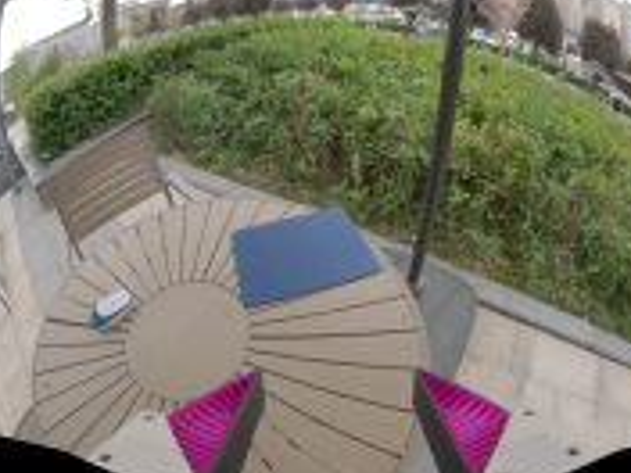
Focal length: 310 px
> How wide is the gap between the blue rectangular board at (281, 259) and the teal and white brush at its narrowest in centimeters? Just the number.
21.6
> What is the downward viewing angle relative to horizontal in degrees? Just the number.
41
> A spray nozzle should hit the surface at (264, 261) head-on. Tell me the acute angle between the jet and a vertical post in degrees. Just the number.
1
